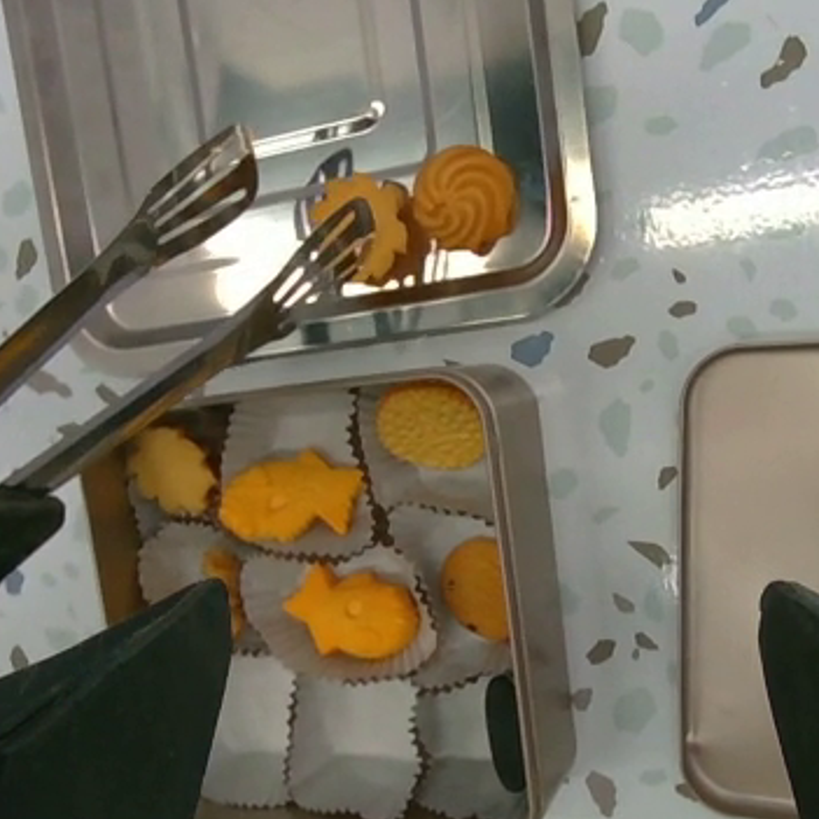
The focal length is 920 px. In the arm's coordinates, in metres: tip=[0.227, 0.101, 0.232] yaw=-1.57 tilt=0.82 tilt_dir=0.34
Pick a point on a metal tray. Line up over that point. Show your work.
Metal tray: at (386, 43)
Where the gripper would land: (688, 481)
Offset right in the image ≈ -0.124 m
Offset up in the image ≈ 0.174 m
Image right, in the arm's axes = (cos(yaw), sin(yaw)) = (cos(-1.57), sin(-1.57)) = (0.001, -1.000)
Image up, in the arm's axes = (-sin(yaw), cos(yaw)) = (1.000, 0.001)
Move = offset right × image right + offset up × image up = -0.124 × (0.001, -1.000) + 0.174 × (1.000, 0.001) = (0.174, 0.124) m
Target = tip + move = (0.227, 0.101) + (0.174, 0.124) = (0.401, 0.225) m
Length of the move = √(0.174² + 0.124²) = 0.214 m
Already lined up (within 0.02 m)? 0.214 ≥ 0.02, so no
